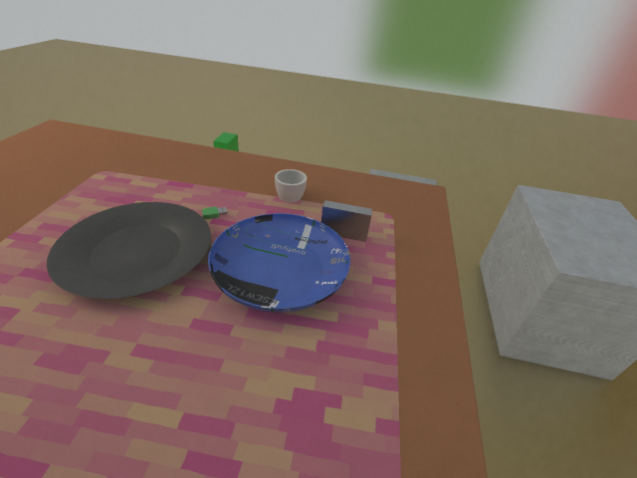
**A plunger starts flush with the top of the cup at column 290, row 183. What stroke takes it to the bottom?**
~3.1 cm.

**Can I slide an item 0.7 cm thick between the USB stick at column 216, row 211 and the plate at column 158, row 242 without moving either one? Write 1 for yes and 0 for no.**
1

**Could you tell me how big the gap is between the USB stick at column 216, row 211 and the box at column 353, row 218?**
~13.3 cm.

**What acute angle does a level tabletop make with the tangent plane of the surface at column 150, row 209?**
~13°.

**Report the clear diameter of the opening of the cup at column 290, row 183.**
~4.1 cm.

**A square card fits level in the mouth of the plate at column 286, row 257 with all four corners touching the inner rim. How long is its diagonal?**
~15.8 cm.

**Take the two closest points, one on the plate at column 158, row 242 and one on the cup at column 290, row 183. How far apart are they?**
~11.7 cm.

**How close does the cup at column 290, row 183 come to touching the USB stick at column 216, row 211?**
~7.9 cm.

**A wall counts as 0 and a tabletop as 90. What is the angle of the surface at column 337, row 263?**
~63°.

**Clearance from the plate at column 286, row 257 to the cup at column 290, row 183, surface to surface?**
~5.4 cm.

